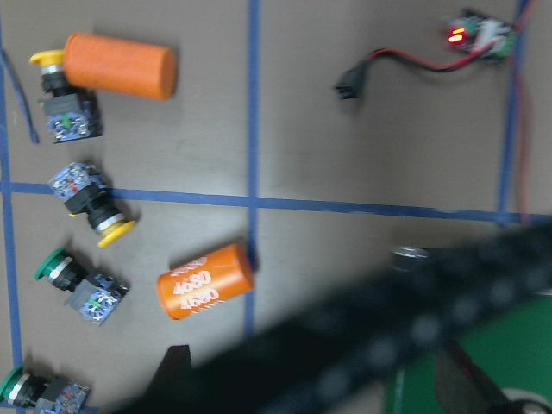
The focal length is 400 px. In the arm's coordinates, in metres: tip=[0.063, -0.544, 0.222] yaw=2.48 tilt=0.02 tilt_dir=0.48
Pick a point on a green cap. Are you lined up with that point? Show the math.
Green cap: pixel (58, 254)
Spot straight below the gripper: (305, 321)
Error right in the picture ≈ -0.224 m
Error up in the picture ≈ -0.011 m (measured parallel to the ground, though from here the point appears above the landing spot)
Picture right, in the arm's axes = (cos(yaw), sin(yaw)) = (cos(2.48), sin(2.48)) = (-0.789, 0.614)
Picture up, in the arm's axes = (-sin(yaw), cos(yaw)) = (-0.614, -0.789)
Move = error right · picture right + error up · picture up = -0.224 · (-0.789, 0.614) + (-0.011) · (-0.614, -0.789) = (0.183, -0.129) m
Goal = tip + move = (0.063, -0.544) + (0.183, -0.129) = (0.246, -0.673) m
Distance to move = √(0.183² + (-0.129)²) = 0.224 m
Lined up (within 0.02 m)? 0.224 ≥ 0.02, so no
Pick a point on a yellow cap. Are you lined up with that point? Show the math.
Yellow cap: pixel (47, 58)
Spot straight below the gripper: (305, 321)
Error right in the picture ≈ -0.208 m
Error up in the picture ≈ 0.163 m
Picture right, in the arm's axes = (cos(yaw), sin(yaw)) = (cos(2.48), sin(2.48)) = (-0.789, 0.614)
Picture up, in the arm's axes = (-sin(yaw), cos(yaw)) = (-0.614, -0.789)
Move = error right · picture right + error up · picture up = -0.208 · (-0.789, 0.614) + 0.163 · (-0.614, -0.789) = (0.064, -0.256) m
Goal = tip + move = (0.063, -0.544) + (0.064, -0.256) = (0.127, -0.800) m
Distance to move = √(0.064² + (-0.256)²) = 0.264 m
Lined up (within 0.02 m)? 0.264 ≥ 0.02, so no
